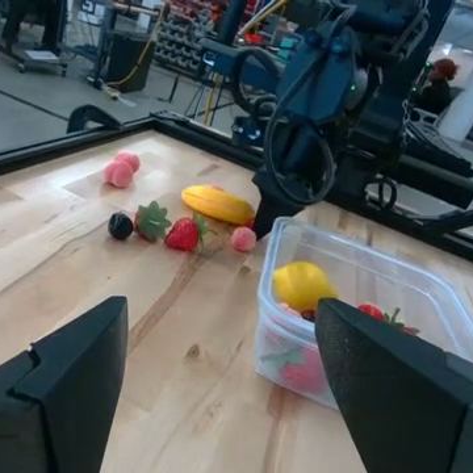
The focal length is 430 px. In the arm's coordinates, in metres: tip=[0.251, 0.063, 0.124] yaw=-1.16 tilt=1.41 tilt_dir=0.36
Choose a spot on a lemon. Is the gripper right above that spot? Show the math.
Lemon: pixel (300, 284)
Going straight down, the gripper lands: below the image
Offset right in the image: about 0.131 m
Offset up in the image: about 0.229 m
Image right, in the arm's axes = (cos(yaw), sin(yaw)) = (cos(-1.16), sin(-1.16)) = (0.399, -0.917)
Image up, in the arm's axes = (-sin(yaw), cos(yaw)) = (0.917, 0.399)
Move = offset right * image right + offset up * image up = 0.131 * (0.399, -0.917) + 0.229 * (0.917, 0.399) = (0.262, -0.029) m
Goal = tip + move = (0.251, 0.063) + (0.262, -0.029) = (0.513, 0.034) m
Length of the move = sqrt(0.262^2 + (-0.029)^2) = 0.264 m
Lined up (within 0.02 m)? 0.264 >= 0.02, so no
